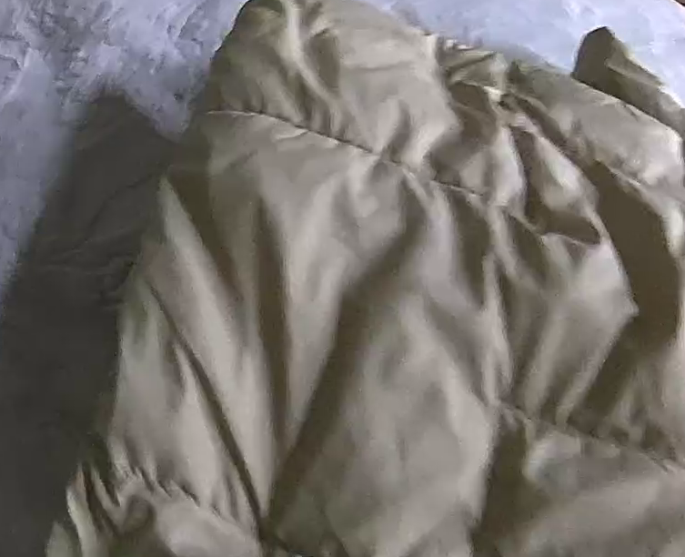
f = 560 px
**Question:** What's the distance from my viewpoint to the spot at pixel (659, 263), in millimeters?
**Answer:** approx. 157 mm

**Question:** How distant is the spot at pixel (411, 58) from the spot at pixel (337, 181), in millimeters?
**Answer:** approx. 76 mm

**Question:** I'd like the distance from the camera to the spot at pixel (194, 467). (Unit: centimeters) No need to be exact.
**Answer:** approx. 12 cm

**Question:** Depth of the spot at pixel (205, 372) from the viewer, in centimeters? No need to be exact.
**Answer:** approx. 12 cm

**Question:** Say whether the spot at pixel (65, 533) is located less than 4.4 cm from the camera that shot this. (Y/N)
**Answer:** N

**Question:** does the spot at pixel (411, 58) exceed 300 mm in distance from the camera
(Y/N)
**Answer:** N

